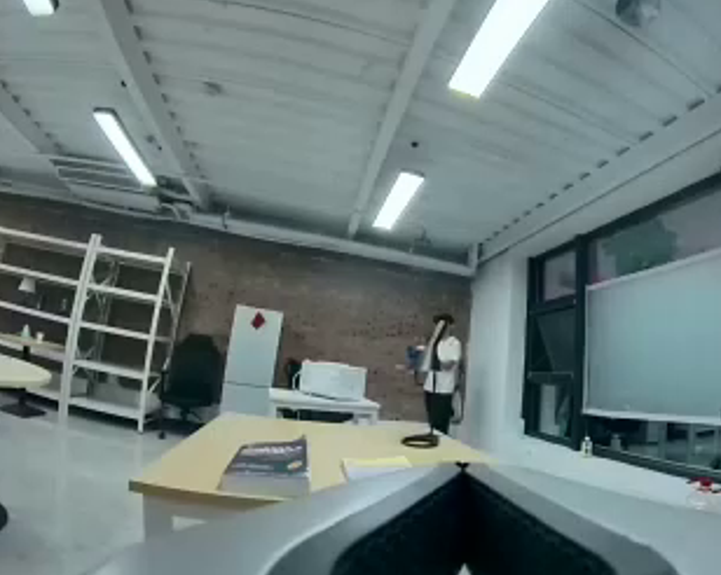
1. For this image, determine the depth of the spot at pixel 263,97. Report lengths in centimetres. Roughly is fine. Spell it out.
two hundred sixty-six centimetres
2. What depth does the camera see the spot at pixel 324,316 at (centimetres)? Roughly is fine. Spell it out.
four hundred seventy-six centimetres
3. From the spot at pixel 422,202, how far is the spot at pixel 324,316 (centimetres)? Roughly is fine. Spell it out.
one hundred ninety-seven centimetres
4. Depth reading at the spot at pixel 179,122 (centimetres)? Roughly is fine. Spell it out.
three hundred seventeen centimetres
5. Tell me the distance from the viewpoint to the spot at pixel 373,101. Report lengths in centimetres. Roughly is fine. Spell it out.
two hundred forty-nine centimetres
